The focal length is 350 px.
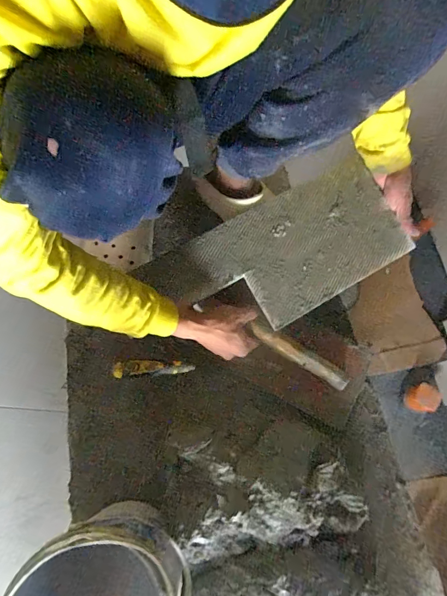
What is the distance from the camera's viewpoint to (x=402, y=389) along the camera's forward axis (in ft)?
5.292

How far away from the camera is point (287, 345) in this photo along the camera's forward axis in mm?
573

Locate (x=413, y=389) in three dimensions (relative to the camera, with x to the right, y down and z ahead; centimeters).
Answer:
(85.8, 41.0, 159.2)

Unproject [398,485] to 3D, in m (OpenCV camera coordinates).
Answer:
(0.279, 0.300, 0.566)

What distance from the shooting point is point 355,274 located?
574 mm

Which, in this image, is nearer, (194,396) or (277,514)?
(277,514)

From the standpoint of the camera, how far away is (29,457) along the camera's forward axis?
25.79 inches

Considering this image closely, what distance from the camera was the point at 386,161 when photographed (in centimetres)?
58.2

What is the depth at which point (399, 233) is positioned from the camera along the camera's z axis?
593mm

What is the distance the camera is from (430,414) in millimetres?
1558

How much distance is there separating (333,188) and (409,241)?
157mm

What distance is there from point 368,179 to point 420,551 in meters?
0.587

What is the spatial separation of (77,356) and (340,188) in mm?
539

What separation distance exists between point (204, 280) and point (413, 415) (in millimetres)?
1495

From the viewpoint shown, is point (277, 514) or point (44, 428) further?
point (44, 428)

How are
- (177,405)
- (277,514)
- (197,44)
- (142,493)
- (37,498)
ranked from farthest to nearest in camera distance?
(37,498) > (177,405) > (142,493) > (277,514) > (197,44)

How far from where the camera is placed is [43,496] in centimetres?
67.0

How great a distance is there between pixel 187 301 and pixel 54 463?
48.1 cm

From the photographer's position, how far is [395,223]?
59.2 centimetres

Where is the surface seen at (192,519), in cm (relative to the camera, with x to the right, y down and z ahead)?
(-4.2, 29.8, 47.3)

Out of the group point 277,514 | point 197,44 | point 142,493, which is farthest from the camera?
point 142,493

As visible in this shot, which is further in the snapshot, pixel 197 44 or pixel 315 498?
pixel 315 498

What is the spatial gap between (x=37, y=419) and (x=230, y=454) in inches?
16.78
